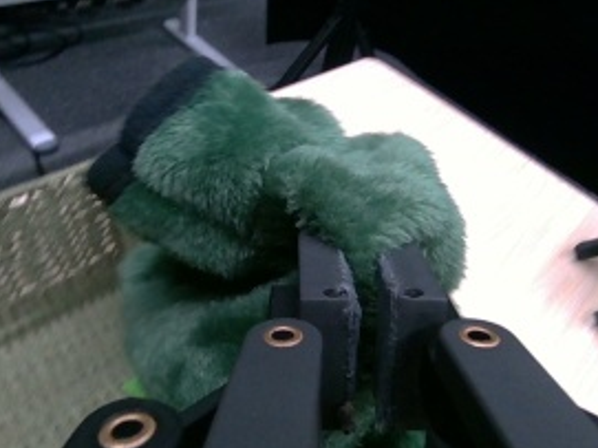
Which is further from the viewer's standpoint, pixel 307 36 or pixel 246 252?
pixel 307 36

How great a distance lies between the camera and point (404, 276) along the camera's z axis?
8.6cm

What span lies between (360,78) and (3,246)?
0.554 metres

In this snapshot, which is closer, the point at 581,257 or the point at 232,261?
the point at 232,261

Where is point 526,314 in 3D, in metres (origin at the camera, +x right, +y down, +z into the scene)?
(0.237, 0.094, 0.491)

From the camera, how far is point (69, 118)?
5.168ft

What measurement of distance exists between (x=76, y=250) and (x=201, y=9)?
211.0 cm

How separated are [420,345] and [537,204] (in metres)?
0.612

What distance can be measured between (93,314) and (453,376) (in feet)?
1.292

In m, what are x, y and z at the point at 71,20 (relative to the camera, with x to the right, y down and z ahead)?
(-0.919, -0.822, 1.957)

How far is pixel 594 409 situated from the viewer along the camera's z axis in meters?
0.431

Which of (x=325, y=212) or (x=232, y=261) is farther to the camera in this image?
(x=232, y=261)

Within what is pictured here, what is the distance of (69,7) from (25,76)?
51.4 centimetres

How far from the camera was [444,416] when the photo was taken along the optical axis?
0.240 ft

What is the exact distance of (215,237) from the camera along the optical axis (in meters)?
0.135

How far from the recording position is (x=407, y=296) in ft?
0.267

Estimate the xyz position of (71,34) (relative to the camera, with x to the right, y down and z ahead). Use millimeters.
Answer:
(-889, -743, 1893)

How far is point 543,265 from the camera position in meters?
0.544

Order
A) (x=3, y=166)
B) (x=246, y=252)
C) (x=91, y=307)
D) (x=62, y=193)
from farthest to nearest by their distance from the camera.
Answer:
(x=3, y=166)
(x=91, y=307)
(x=62, y=193)
(x=246, y=252)

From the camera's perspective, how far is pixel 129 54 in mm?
1882

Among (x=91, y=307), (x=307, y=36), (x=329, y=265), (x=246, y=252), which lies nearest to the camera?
(x=329, y=265)

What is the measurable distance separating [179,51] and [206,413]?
81.54 inches

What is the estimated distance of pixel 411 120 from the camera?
692 mm
